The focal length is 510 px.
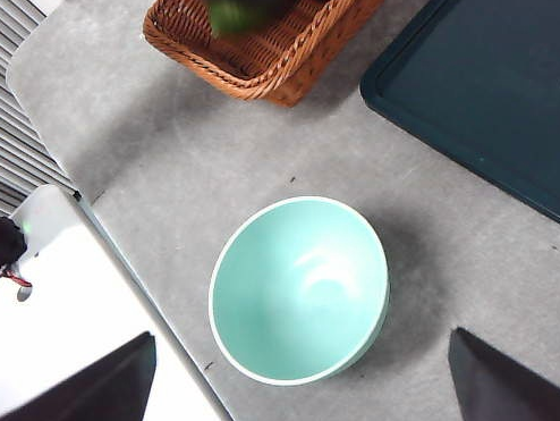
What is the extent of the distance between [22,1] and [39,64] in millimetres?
768

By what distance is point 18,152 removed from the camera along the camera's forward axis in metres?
1.56

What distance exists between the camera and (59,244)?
0.51 meters

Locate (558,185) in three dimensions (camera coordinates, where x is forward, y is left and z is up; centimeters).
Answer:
(31.9, -17.7, 1.6)

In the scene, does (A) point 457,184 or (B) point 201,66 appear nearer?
(A) point 457,184

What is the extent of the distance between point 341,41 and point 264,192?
0.14 meters

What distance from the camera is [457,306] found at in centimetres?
31.8

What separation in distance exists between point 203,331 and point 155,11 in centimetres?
30.3

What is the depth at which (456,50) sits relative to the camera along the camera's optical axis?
39.8cm

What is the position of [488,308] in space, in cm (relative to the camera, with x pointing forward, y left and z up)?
(30.9, -12.8, -6.0)

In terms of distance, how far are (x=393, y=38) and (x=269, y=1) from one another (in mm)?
108

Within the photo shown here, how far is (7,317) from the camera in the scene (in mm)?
495

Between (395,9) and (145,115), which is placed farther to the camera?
(145,115)

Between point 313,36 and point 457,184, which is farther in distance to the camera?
point 313,36

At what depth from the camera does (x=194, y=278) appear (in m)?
0.42

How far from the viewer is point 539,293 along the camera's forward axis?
300mm

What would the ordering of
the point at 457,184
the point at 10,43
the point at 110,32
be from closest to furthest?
the point at 457,184 → the point at 110,32 → the point at 10,43

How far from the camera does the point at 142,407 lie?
0.373ft

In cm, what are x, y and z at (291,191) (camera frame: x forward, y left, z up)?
(41.6, -1.0, 1.6)

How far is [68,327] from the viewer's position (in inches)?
17.98

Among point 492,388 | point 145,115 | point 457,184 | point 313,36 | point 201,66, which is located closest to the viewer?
point 492,388

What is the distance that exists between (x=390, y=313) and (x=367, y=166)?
0.386 ft

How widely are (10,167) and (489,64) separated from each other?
1.52 metres
